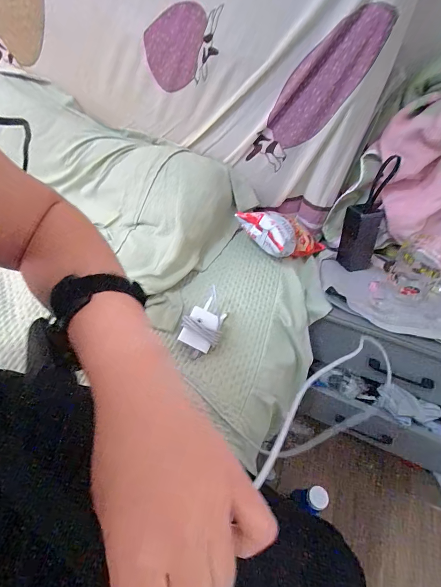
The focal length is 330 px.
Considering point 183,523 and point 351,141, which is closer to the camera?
point 183,523

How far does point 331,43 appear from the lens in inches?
19.31

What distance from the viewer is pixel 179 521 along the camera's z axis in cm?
18.1

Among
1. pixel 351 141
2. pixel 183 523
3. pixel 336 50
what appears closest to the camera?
pixel 183 523

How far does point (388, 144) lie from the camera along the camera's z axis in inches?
23.29

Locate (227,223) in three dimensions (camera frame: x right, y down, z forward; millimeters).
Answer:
(13, -137, 640)

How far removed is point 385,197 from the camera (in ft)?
2.102

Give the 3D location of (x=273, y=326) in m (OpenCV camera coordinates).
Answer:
(0.094, 0.058, 0.577)

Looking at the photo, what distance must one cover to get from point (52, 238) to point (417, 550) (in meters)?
1.059

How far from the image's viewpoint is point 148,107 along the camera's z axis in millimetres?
674

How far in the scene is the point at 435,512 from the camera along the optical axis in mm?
834

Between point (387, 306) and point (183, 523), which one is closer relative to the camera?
point (183, 523)

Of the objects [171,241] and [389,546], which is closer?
[171,241]

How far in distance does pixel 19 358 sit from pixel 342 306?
1.878 ft

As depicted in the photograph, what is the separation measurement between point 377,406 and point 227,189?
56.0 centimetres

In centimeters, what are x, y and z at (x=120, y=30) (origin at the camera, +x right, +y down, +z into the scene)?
(-18.1, -47.6, 59.1)

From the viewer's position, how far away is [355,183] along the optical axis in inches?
25.51

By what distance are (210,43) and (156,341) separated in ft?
1.880

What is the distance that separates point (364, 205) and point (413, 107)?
0.179m

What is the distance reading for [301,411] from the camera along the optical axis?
0.757 m

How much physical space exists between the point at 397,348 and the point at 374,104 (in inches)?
17.80

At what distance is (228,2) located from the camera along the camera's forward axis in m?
0.620

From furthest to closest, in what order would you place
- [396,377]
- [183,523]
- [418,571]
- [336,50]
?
[418,571] → [396,377] → [336,50] → [183,523]
